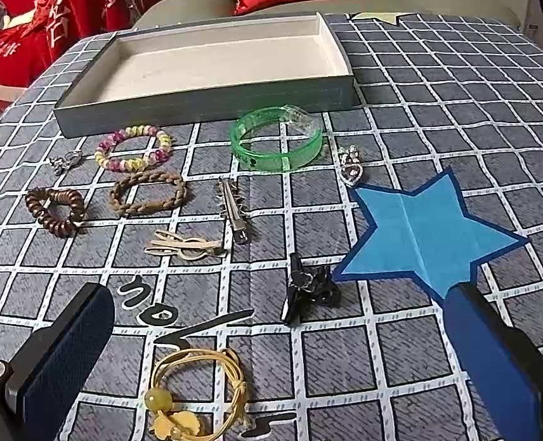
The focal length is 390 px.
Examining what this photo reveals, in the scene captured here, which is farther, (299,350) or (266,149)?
(266,149)

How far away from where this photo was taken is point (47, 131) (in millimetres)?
368

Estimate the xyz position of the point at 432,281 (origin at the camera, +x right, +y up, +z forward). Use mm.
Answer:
(92, -37, 211)

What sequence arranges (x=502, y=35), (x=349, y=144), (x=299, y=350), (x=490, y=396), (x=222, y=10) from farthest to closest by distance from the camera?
(x=222, y=10) → (x=502, y=35) → (x=349, y=144) → (x=299, y=350) → (x=490, y=396)

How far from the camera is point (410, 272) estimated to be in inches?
8.57

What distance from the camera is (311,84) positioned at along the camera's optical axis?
0.322 m

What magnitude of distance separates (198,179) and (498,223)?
22.0cm

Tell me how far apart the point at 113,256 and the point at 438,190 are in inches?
8.99

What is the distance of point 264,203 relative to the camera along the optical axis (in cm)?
26.7

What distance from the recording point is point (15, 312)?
21.2 cm

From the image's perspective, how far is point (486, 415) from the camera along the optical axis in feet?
0.491

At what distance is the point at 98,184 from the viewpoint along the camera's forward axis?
11.68 inches

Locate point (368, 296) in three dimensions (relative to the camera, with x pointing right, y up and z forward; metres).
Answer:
(0.053, -0.043, 0.210)

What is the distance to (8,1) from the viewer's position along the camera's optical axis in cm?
121.2

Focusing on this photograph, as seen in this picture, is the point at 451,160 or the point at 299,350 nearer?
the point at 299,350

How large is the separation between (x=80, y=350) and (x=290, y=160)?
0.222 meters

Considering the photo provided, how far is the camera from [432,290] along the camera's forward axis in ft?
0.678

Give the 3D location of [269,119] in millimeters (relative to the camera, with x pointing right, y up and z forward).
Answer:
(-2, 87, 331)

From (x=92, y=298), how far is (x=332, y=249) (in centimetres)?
16.3

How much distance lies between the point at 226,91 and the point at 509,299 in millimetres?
272

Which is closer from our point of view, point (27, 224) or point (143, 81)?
point (27, 224)

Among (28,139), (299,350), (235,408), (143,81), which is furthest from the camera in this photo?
(143,81)

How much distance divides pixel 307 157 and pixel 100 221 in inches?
6.36
